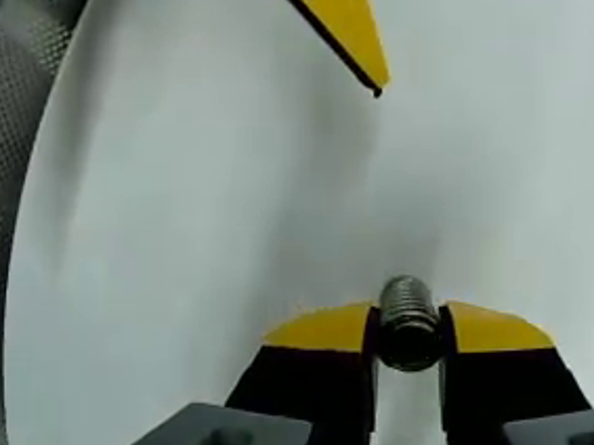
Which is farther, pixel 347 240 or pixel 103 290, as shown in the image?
pixel 103 290

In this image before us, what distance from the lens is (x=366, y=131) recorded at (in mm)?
146

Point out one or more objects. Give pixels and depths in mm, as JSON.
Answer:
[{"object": "spring", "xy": [406, 311], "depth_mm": 118}]

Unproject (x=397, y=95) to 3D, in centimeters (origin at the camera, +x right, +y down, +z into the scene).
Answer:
(3.4, -4.3, 14.4)

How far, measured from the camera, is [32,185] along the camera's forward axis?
17.8 centimetres

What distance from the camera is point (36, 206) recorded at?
0.177 metres

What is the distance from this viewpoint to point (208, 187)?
0.519 feet

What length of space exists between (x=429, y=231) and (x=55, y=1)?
0.193 m

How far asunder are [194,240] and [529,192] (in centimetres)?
11.8

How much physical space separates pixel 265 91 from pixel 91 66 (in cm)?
8.4

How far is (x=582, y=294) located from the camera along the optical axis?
13.1cm

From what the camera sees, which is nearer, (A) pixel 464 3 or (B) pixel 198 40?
(A) pixel 464 3

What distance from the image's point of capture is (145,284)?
16.3 cm

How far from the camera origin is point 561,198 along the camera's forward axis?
5.21 inches

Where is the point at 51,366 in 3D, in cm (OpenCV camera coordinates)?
(-11.4, 7.2, 17.5)

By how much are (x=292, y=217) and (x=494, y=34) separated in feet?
0.318

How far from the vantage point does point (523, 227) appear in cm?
13.5
